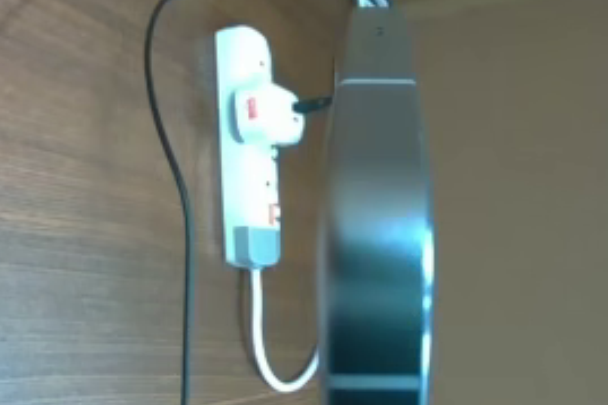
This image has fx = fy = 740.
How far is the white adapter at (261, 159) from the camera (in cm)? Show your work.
Physical size ≈ 20.2 cm
Edges: (258, 32), (265, 265)
Apparent size = √((265 − 258)² + (265 − 32)²) = 233 px
Depth = focal length × physical size ÷ apparent size = 740 × 20.2 ÷ 233 = 64.2 cm
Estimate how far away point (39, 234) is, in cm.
43.3
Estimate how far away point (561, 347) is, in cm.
91.8
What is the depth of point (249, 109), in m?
0.588
